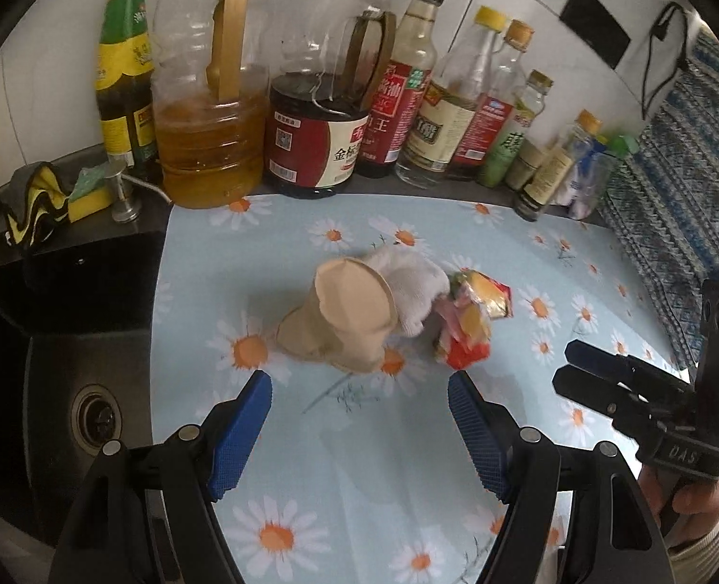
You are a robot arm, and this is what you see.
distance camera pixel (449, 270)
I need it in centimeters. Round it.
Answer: About 29 cm.
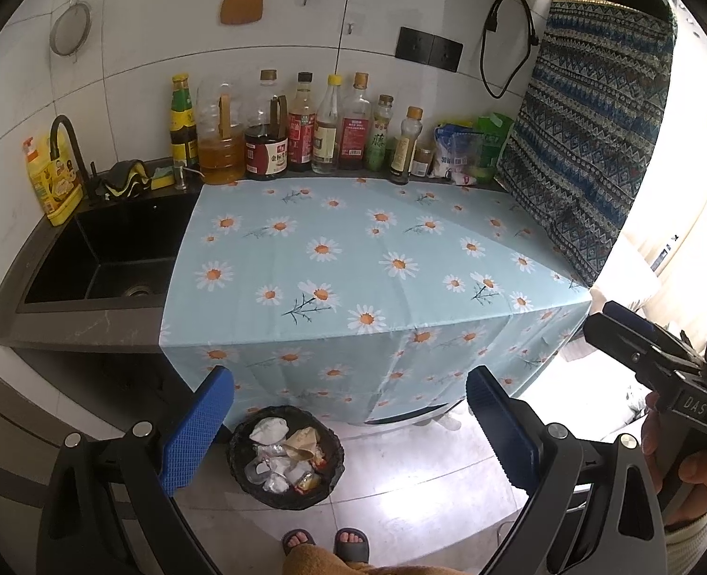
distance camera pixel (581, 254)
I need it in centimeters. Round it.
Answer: About 55 cm.
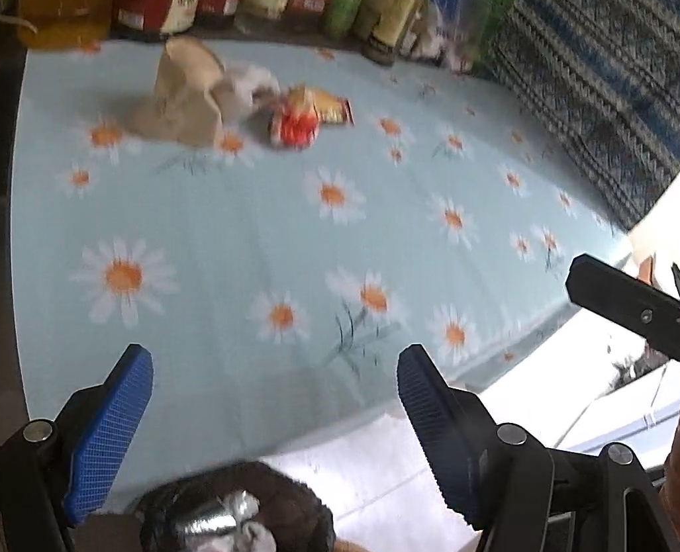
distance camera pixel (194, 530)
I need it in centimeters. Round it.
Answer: About 47 cm.
